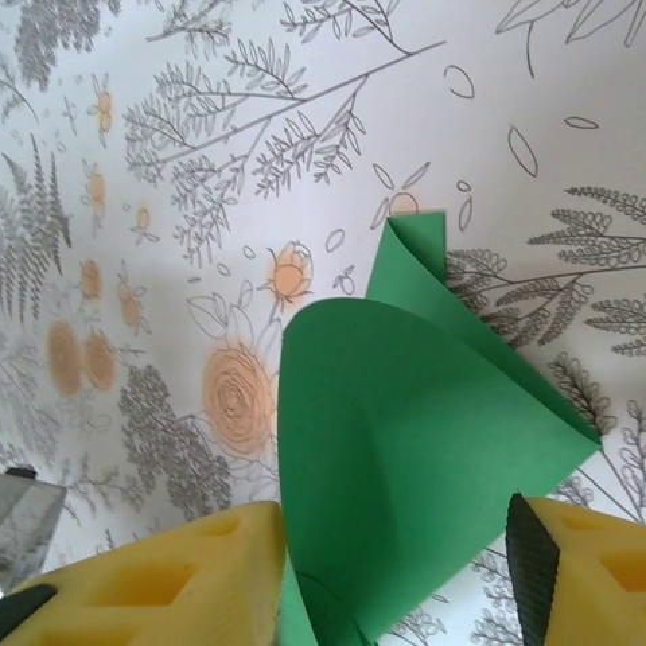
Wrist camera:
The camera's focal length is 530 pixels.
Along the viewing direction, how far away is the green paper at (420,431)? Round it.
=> 12 cm
